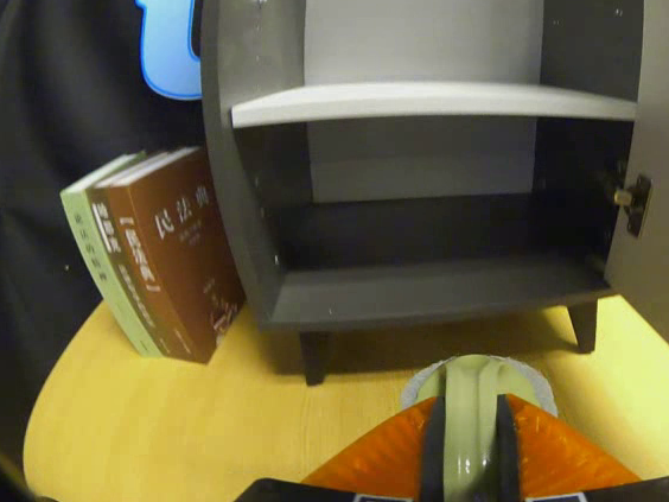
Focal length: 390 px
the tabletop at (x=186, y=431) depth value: 38.4 centimeters
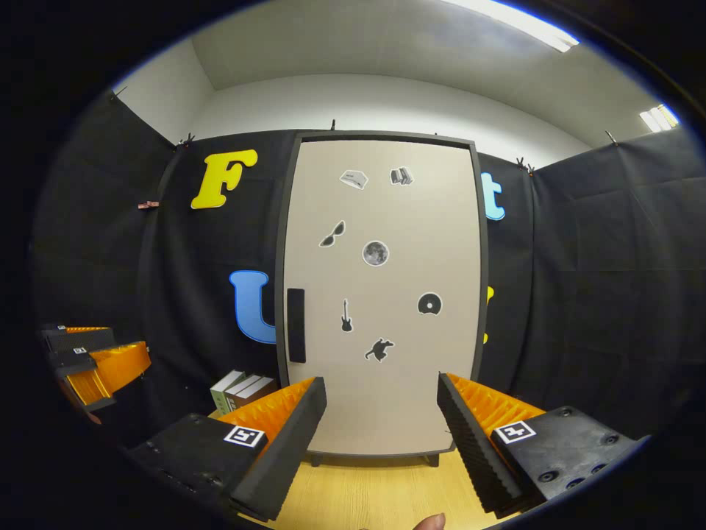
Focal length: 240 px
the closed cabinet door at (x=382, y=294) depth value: 38.1 centimeters
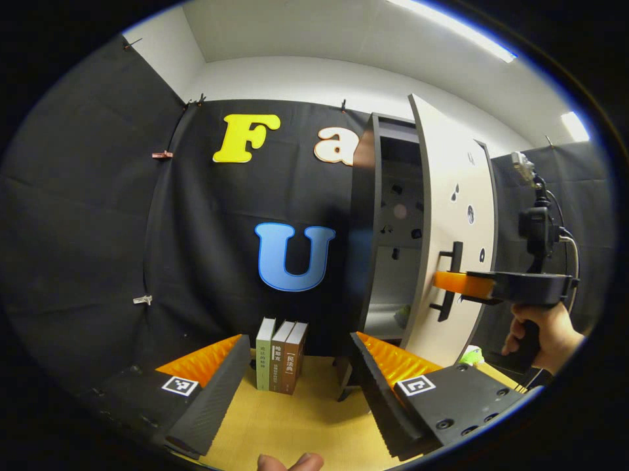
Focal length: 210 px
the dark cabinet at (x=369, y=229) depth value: 48.4 centimeters
